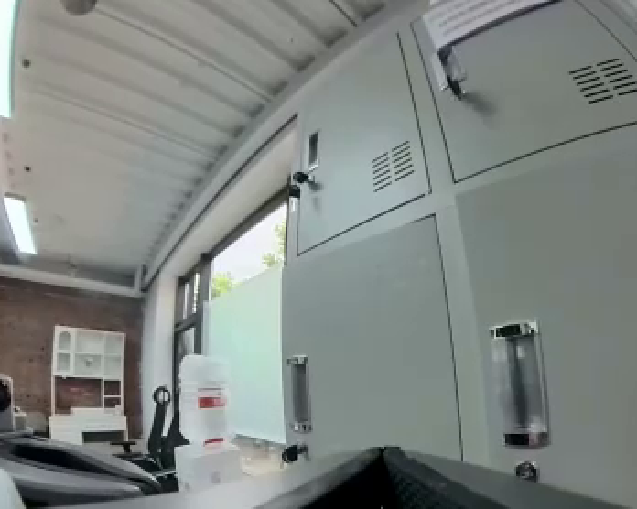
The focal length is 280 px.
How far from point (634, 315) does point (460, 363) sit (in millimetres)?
165

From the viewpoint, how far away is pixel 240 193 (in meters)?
2.230

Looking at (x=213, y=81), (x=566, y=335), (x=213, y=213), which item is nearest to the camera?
(x=566, y=335)

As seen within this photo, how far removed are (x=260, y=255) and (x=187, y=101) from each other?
1221 mm

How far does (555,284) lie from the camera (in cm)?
18.4

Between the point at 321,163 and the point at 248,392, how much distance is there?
6.348ft

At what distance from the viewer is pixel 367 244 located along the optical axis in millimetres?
366

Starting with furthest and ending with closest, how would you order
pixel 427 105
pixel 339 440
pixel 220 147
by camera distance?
pixel 220 147, pixel 427 105, pixel 339 440

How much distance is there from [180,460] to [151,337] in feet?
8.847

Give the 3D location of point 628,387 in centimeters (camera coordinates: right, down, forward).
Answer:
(23.3, 9.2, 11.0)

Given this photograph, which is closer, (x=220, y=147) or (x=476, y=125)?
(x=476, y=125)

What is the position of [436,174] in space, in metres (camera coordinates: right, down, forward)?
(0.140, -0.103, 0.322)

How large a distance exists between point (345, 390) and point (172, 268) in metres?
3.670

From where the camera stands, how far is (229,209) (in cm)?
242.5

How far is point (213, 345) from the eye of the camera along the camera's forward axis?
2.556 meters

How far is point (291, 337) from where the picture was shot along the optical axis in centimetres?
40.7

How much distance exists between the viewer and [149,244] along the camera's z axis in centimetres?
352.1

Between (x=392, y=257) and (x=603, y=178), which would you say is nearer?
(x=603, y=178)

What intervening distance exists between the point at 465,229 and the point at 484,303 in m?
0.084

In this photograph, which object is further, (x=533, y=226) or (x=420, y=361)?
(x=420, y=361)

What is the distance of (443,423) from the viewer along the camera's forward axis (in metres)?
0.220

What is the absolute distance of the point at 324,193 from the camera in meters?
0.487

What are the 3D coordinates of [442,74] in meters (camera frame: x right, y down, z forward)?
(0.168, -0.281, 0.368)
